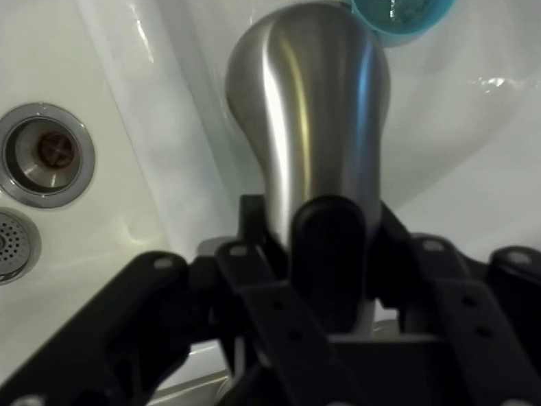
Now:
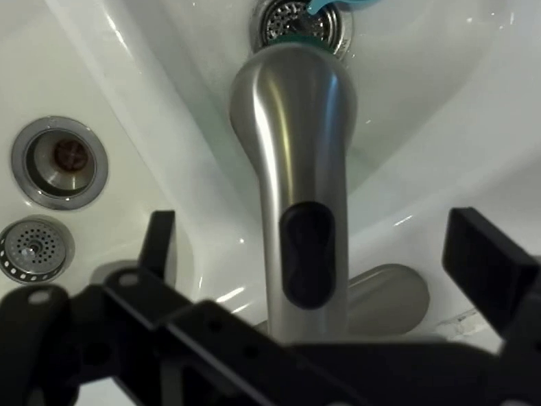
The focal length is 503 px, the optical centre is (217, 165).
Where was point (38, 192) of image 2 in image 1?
[12, 182]
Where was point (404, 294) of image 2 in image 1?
hidden
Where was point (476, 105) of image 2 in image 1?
[503, 165]
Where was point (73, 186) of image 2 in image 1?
[51, 184]
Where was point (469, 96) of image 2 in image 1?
[494, 155]
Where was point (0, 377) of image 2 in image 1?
on the gripper
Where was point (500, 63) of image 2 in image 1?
[530, 126]
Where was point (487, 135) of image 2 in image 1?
[518, 195]
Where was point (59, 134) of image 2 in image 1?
[47, 125]
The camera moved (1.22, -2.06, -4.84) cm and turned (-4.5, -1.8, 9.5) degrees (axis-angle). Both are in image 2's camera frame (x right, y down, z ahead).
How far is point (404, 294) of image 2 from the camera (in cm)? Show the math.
In image 1: hidden, so can't triangulate
Depth by eye ≈ 40.3 cm
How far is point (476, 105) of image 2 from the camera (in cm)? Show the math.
In image 1: (503, 165)
Lens distortion: small
Corrected for the turn = (503, 165) rotated by (4.5, 1.8, -9.5) degrees = (519, 75)
Disparity in x = 519 − 476 = 43 px
Pixels from centre = 519 − 217 = 302 px
Depth = (focal length × move right − pixels from centre × move ahead) / disparity = (503 × 1.22 − 302 × (-4.84)) / 43 = (613.66 − (-1461.68)) / 43 = 2075.34 / 43 = 48.3 cm
